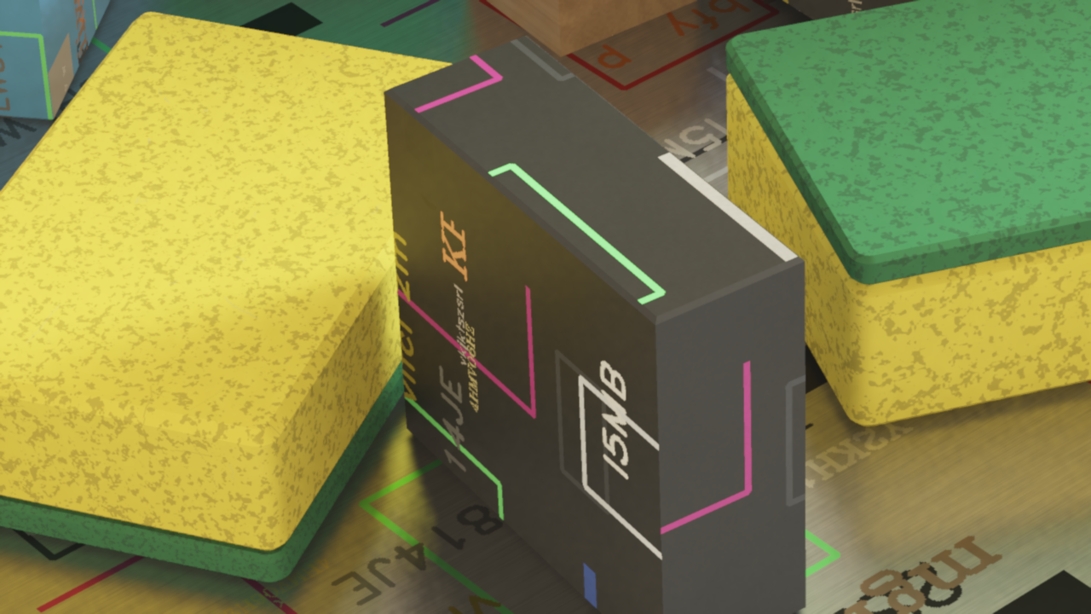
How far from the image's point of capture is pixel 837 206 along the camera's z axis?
770 mm

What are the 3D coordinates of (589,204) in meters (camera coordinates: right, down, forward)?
(0.007, -0.016, 0.713)

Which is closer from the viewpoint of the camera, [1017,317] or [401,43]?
[1017,317]

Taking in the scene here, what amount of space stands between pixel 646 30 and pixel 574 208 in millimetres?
175

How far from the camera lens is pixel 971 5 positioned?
81.8 centimetres

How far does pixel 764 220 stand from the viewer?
2.653ft

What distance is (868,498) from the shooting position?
76.5 cm

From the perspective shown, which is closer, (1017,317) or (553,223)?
(553,223)

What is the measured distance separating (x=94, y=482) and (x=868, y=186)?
0.140 metres

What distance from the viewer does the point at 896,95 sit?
0.796 meters

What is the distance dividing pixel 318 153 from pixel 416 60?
33 mm

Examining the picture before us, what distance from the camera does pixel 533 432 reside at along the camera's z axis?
2.428ft

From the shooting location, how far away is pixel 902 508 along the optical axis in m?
0.763

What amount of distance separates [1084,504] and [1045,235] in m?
0.046

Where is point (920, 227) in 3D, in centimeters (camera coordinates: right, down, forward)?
(6.3, -1.3, 76.4)

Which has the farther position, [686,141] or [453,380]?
[686,141]

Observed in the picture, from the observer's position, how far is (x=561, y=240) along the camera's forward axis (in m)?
0.707
